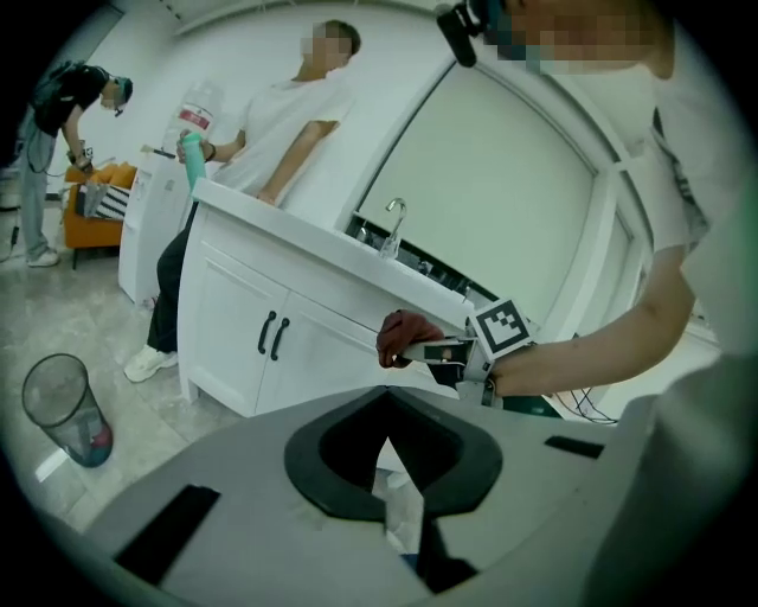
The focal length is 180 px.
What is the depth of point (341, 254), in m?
0.31
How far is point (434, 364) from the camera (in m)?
0.25
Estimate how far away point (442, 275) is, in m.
1.18
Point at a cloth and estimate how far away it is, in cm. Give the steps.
Pixel: (400, 334)
Opposite edges: (378, 354), (425, 318)
Span in the image = √((425 − 378)² + (354 − 318)²) = 59 px
Physical span ≈ 9.2 cm
Depth = focal length × physical span ÷ span in the image = 180 × 9.2 ÷ 59 = 28.1 cm
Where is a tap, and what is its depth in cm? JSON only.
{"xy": [390, 246], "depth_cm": 70.6}
